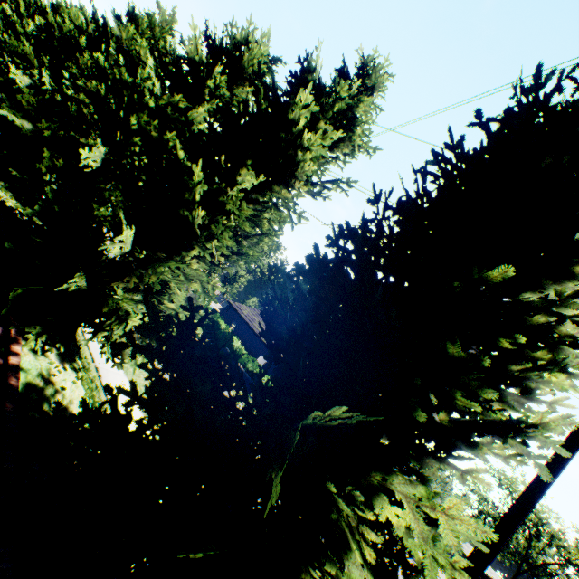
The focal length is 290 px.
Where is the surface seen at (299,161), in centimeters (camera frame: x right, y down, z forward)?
(25, -303, 685)

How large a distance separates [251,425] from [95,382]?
6.37 meters

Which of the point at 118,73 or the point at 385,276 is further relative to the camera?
the point at 118,73

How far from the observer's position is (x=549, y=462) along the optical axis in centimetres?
489

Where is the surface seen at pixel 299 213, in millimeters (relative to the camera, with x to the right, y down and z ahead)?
(279, -2054, 7777)

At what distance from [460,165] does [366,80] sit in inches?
219

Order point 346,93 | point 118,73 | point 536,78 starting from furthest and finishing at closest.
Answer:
1. point 118,73
2. point 346,93
3. point 536,78

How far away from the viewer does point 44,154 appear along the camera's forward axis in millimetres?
7867

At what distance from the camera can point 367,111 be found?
8266 millimetres

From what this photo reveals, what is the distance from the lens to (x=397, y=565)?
3.03m

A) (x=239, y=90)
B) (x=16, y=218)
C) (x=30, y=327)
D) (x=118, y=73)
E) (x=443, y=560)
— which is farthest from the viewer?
(x=118, y=73)

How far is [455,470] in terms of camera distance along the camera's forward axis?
362 cm

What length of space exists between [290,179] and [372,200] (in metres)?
3.19

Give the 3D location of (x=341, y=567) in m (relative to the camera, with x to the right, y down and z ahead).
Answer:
(0.51, 2.74, 2.85)

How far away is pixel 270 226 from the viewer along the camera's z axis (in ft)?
25.3

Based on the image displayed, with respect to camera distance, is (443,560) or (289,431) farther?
(443,560)

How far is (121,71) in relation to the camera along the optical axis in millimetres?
12609

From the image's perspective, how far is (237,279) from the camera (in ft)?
185

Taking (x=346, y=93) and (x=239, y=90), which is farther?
(x=239, y=90)

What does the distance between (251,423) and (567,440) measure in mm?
5691

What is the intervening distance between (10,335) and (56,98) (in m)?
12.5

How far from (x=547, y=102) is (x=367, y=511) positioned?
5099mm

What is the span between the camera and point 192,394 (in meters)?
3.79
